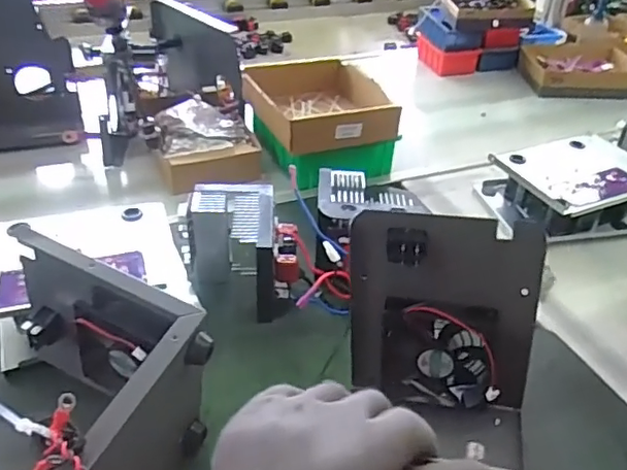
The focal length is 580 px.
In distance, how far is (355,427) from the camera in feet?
0.863

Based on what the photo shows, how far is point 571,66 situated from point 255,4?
0.924 meters

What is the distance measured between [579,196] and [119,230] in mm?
581

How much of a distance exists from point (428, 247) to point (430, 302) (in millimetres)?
49

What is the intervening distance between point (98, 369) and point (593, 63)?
1180 millimetres

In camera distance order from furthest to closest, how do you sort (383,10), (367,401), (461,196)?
(383,10) > (461,196) > (367,401)

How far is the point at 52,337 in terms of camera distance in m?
0.531

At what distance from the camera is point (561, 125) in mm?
1196

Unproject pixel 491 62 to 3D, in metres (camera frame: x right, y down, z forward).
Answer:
(0.392, -0.380, 1.287)

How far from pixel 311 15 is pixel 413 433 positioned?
1699 millimetres

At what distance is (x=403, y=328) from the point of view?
19.15 inches

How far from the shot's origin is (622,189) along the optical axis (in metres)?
0.775

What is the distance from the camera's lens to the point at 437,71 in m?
1.272

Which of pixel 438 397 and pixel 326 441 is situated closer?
pixel 326 441

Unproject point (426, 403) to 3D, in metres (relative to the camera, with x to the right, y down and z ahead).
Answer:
(0.100, 0.150, 0.519)

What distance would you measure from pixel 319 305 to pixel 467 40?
2.666 ft

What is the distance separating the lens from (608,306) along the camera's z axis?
0.677m

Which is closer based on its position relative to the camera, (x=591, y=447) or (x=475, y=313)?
(x=475, y=313)

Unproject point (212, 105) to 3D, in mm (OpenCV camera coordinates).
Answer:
(-166, -213, 963)

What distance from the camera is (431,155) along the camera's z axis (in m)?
1.314

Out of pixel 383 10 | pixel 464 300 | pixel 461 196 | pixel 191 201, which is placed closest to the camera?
pixel 464 300

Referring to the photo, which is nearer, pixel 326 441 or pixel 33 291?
pixel 326 441

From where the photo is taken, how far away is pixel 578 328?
0.663 meters
